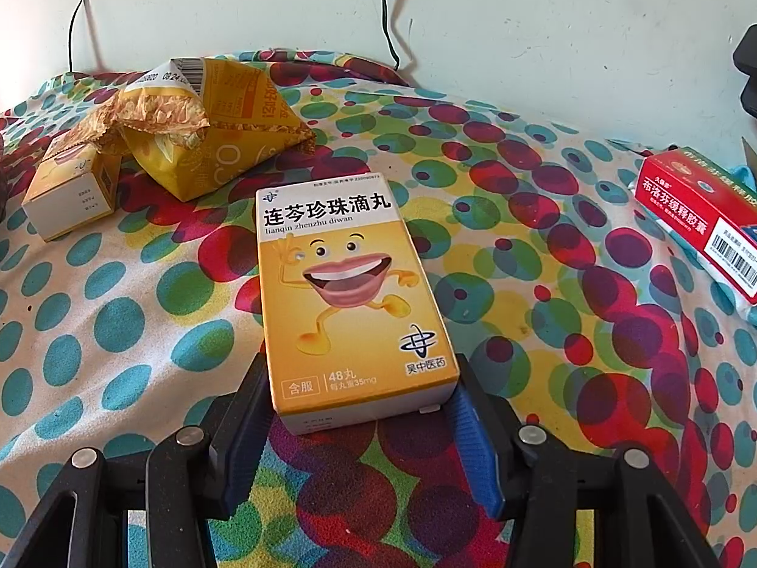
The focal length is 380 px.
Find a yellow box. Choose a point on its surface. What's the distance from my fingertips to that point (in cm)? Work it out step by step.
Where the fingertips would meet: at (362, 372), depth ≈ 12.9 cm
Yellow box: at (358, 345), depth ≈ 10.2 cm
Forward = object depth - fingertip depth = 10.2 - 12.9 = -2.7 cm
Right of the fingertips ≈ -0.1 cm
Down from the fingertips ≈ -1.5 cm
Total distance = √(forward² + right² + down²) = √((-2.7)² + (-0.1)² + (-1.5)²) = 3.1 cm
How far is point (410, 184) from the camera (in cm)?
19.0
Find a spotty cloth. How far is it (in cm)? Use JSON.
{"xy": [108, 334], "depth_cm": 13.3}
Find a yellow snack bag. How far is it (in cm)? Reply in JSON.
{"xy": [195, 123], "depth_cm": 11.9}
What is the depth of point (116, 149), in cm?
15.7
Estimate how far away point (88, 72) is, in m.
0.343
